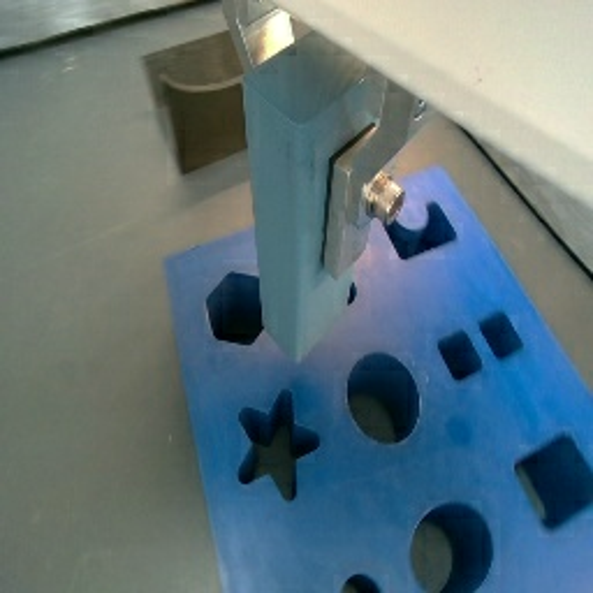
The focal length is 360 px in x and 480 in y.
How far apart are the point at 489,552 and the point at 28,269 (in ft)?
1.168

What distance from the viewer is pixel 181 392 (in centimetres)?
25.9

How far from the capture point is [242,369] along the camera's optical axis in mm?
214

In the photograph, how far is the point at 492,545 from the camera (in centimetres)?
18.1

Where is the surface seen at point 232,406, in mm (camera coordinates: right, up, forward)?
(-32, -46, 205)

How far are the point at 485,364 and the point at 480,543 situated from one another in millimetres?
77

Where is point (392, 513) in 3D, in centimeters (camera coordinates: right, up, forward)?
(5.3, -8.2, 18.5)

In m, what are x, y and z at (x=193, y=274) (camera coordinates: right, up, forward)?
(-0.064, 0.012, 0.241)

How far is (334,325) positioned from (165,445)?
0.128 metres

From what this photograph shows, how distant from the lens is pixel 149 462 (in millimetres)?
238

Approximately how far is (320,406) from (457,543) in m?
0.102

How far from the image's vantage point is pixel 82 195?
1.094 feet

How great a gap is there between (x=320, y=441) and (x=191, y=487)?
0.305 feet

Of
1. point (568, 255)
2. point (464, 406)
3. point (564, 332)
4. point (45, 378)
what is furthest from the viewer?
point (568, 255)

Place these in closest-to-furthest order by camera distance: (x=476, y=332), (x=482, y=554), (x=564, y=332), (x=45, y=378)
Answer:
1. (x=482, y=554)
2. (x=476, y=332)
3. (x=45, y=378)
4. (x=564, y=332)

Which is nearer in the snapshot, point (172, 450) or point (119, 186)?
point (172, 450)

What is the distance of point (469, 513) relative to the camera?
0.628ft

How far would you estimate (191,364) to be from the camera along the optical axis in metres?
0.214

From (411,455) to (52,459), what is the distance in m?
0.226

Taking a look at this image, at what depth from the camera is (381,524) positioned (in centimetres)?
18.3

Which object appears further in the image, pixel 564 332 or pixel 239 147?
pixel 239 147

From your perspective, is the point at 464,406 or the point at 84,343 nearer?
the point at 464,406

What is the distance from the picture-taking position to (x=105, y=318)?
281 mm
